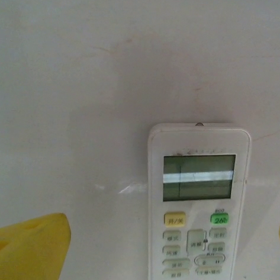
Q1. how much distance between gripper fingers and the display at <198, 178>
In millimeters, please. Roughly is fine.
A1. 35

